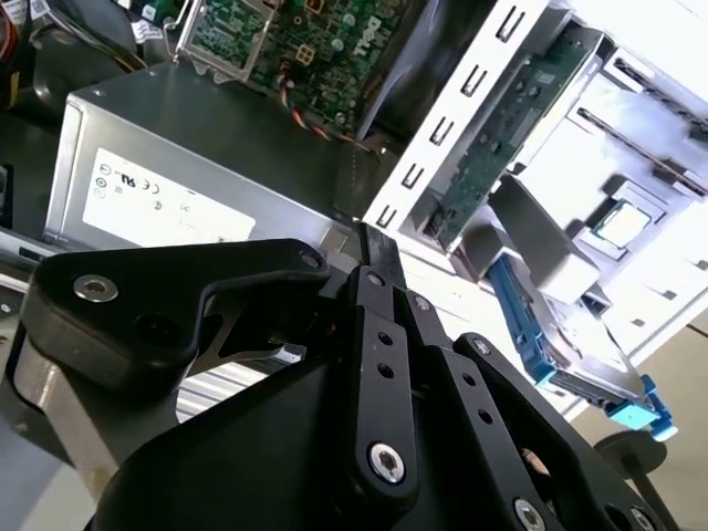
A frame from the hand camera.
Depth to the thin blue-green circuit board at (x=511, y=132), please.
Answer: About 28.7 cm from the camera.
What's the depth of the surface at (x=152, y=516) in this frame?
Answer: It's 4.9 cm away.
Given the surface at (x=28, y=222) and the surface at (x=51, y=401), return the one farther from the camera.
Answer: The surface at (x=28, y=222) is deeper.
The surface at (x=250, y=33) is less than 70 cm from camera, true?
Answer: Yes
